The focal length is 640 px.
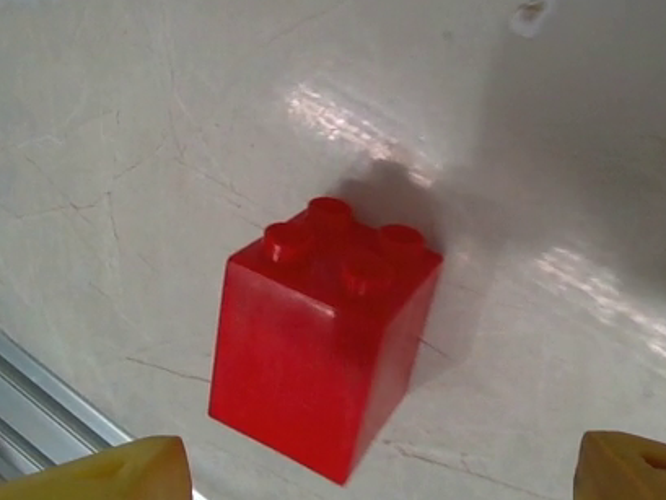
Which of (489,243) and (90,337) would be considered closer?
(489,243)

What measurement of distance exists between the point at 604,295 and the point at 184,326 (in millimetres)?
108

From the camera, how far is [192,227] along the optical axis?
0.526ft

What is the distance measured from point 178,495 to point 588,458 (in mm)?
57

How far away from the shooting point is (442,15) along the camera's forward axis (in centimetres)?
11.3

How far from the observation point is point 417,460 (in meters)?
0.155

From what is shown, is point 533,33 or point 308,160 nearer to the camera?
point 533,33

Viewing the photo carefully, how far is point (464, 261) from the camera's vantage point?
0.423ft

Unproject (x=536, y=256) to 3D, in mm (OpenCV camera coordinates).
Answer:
(39, 1, 121)

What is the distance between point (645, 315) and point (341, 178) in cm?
6.6

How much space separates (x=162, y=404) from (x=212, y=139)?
0.286ft

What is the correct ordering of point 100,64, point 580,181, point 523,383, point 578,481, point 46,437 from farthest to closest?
1. point 46,437
2. point 100,64
3. point 523,383
4. point 580,181
5. point 578,481

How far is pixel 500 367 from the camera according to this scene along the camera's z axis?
0.441 feet

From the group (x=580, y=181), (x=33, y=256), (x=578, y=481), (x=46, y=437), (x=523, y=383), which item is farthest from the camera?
(x=46, y=437)

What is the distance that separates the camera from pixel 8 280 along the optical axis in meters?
0.205

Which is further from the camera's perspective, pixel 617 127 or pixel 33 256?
pixel 33 256

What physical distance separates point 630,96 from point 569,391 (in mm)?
60

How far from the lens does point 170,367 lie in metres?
0.185

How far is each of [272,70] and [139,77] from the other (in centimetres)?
3.7

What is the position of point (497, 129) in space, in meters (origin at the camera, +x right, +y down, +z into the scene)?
(0.030, -0.022, 0.116)

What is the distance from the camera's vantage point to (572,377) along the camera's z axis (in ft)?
0.418

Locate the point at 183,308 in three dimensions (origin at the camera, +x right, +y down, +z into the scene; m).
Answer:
(-0.040, 0.015, 0.173)

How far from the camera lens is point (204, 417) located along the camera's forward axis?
186 mm
